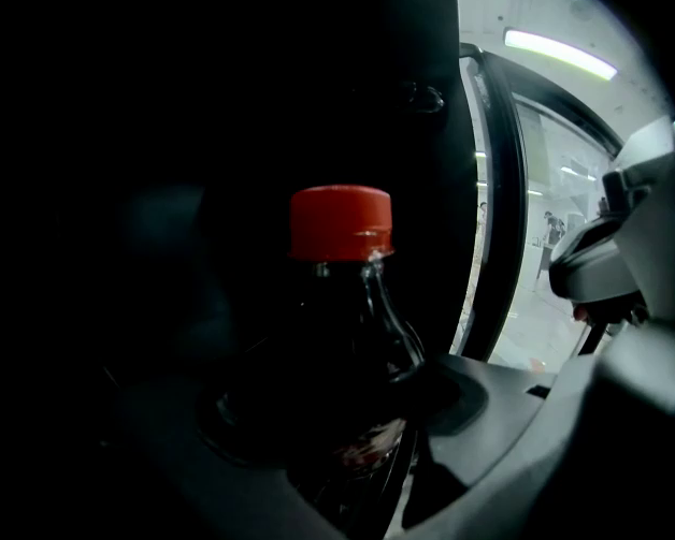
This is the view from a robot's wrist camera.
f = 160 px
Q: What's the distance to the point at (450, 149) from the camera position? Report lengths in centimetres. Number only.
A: 11.4
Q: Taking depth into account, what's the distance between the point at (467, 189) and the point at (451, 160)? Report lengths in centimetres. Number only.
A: 3.2
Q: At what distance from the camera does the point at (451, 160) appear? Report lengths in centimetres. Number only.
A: 11.8
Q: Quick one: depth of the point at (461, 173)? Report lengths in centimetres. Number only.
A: 12.0
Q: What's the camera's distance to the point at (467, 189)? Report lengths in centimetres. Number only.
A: 12.4
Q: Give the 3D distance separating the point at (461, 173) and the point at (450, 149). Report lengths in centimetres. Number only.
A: 2.5
